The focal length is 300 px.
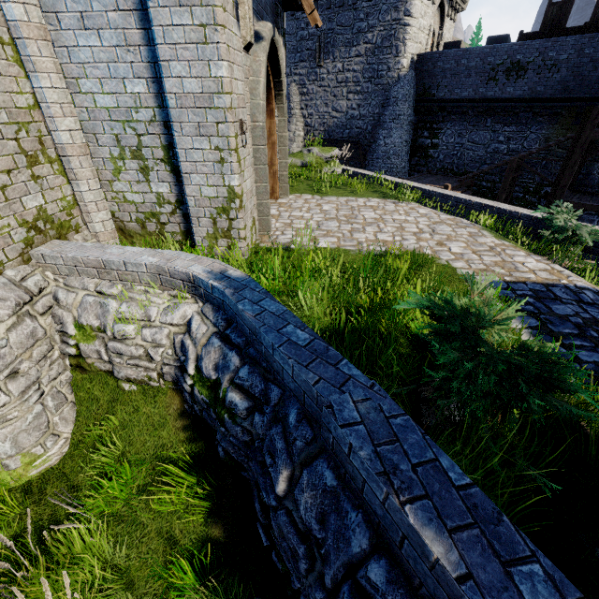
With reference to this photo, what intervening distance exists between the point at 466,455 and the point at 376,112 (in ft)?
80.0

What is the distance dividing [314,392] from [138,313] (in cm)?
306

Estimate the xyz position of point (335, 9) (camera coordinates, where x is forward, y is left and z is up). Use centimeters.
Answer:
(2027, -244, 1960)

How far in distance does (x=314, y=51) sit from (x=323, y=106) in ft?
11.6

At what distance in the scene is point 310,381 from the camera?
245cm

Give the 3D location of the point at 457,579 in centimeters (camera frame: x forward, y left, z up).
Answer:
(142, -75, -133)

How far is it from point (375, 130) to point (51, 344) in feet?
78.4

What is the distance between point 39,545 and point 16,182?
4853mm

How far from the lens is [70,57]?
4.50 meters

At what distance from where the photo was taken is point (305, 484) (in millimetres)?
2383

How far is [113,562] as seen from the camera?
351 cm

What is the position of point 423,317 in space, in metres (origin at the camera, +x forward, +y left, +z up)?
(4.25, -1.76, -0.26)

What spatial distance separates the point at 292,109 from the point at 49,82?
24143 mm

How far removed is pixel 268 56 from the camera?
7227 mm

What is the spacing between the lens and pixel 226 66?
423cm

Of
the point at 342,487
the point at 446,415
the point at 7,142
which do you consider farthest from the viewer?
the point at 7,142

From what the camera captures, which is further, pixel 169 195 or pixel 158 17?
pixel 169 195

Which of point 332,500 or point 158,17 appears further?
point 158,17

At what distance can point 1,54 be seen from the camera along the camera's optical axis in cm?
411

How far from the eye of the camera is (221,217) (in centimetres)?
540

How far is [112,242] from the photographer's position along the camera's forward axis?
594 cm

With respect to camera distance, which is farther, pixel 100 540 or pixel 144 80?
pixel 144 80

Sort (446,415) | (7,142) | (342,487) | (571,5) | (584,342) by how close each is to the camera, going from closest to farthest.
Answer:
(342,487) → (446,415) → (584,342) → (7,142) → (571,5)
